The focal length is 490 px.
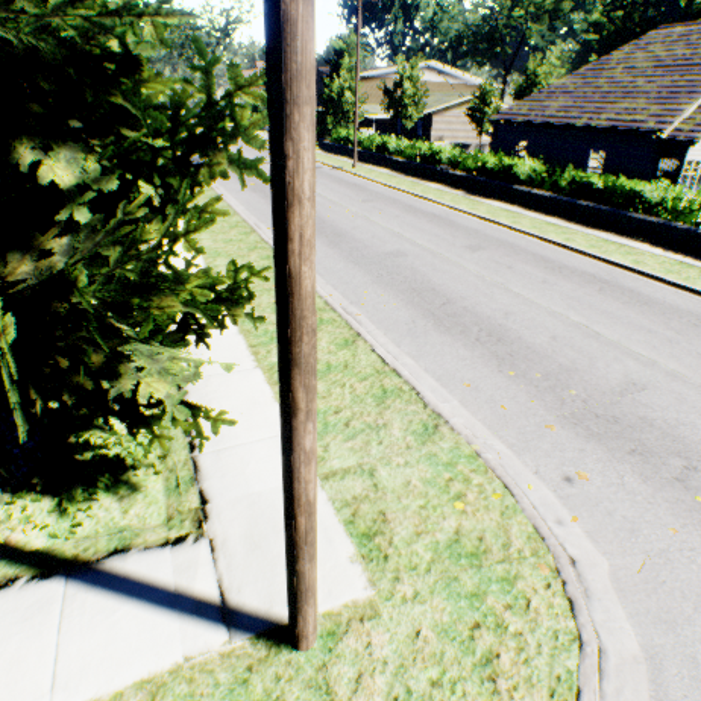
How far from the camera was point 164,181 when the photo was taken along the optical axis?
13.2 ft

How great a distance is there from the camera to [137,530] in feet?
15.4

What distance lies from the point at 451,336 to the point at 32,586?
6949mm

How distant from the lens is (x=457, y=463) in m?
5.62

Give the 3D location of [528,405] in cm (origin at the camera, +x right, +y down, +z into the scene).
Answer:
(260, 79, 694)

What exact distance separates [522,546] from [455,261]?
9869mm

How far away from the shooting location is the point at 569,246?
1495 centimetres

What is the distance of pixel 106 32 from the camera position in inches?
103

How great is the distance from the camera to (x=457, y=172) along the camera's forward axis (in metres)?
25.4

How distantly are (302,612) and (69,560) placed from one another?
2285mm

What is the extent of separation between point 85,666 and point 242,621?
1.08m

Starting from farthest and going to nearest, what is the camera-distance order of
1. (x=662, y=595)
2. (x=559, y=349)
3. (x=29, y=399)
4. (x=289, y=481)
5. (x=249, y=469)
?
(x=559, y=349) → (x=249, y=469) → (x=662, y=595) → (x=29, y=399) → (x=289, y=481)

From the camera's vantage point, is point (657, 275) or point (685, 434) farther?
point (657, 275)

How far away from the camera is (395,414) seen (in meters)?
6.47

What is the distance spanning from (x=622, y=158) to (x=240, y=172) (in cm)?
2124

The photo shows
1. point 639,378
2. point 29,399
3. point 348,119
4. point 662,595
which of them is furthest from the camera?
point 348,119

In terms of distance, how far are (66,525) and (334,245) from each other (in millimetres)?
11043

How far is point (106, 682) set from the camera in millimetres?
3519

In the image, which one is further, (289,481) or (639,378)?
(639,378)

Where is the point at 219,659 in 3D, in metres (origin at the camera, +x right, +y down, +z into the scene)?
(-0.94, 2.25, 3.66)

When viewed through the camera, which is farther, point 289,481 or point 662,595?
point 662,595

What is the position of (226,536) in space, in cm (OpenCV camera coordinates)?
(-114, 173, 466)

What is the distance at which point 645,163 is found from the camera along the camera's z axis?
18.7 meters
